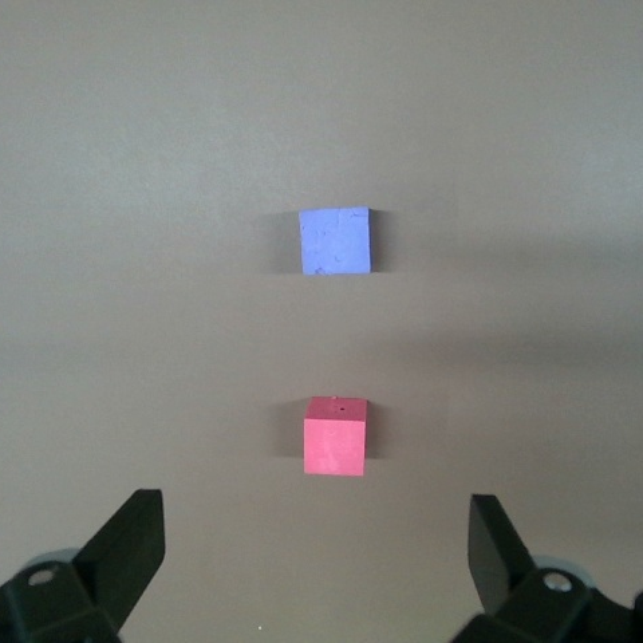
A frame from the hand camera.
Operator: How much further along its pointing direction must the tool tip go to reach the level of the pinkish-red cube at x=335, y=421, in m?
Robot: Still 0.341 meters.
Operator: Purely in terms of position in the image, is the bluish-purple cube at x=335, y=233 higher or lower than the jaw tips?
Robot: The bluish-purple cube at x=335, y=233 is higher in the image.
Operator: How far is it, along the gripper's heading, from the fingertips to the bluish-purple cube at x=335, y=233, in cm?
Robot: Around 31.2 centimeters forward.
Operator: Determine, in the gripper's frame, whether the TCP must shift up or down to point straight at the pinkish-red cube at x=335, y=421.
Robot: Go down.
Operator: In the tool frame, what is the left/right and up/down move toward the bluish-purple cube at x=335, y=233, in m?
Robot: It's 0.003 meters left and 0.119 meters up.
